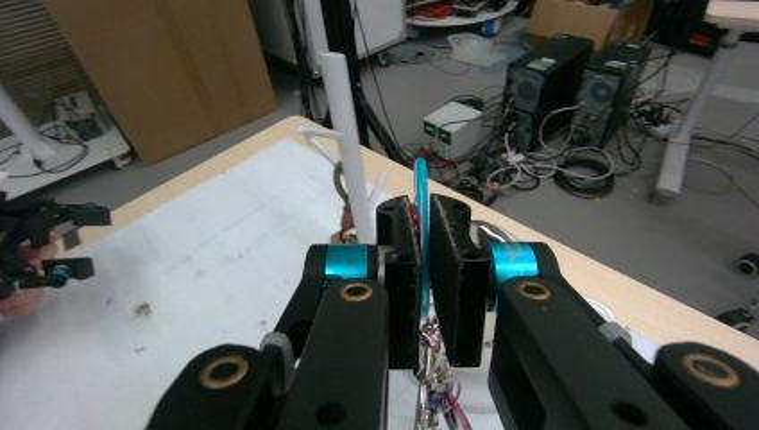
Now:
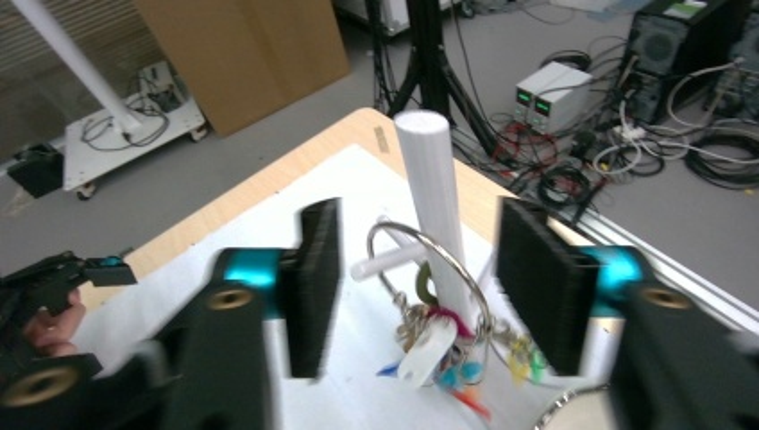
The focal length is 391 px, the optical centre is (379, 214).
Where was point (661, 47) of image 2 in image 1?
[528, 91]
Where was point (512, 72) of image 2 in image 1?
[421, 111]
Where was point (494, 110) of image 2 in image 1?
[407, 141]
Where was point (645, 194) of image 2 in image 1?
[526, 204]
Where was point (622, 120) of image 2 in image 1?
[506, 148]
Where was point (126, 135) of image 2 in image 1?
[37, 162]
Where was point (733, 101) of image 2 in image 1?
[583, 134]
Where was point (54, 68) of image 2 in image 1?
out of view
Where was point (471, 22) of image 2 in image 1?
[386, 70]
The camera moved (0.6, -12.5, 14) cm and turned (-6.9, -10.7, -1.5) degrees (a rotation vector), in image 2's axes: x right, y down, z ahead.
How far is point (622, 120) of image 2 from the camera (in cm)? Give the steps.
Same point in image 1: (506, 148)
Lens distortion: small
Without the rotation = (506, 148) rotated by (6.9, 10.7, 1.5) degrees = (601, 95)
Parallax in y = 95 - 120 = -25 px
Pixels from centre = 95 - 214 = -119 px
Depth = (focal length * move down - pixels from centre * move ahead) / parallax = (391 * (-12.5) - (-119) * 14) / (-25) = (-4887.5 - (-1666)) / (-25) = -3221.5 / (-25) = 128.9 cm
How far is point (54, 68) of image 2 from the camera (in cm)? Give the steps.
Same point in image 1: out of view, so can't triangulate
Depth by eye ≈ 202.6 cm
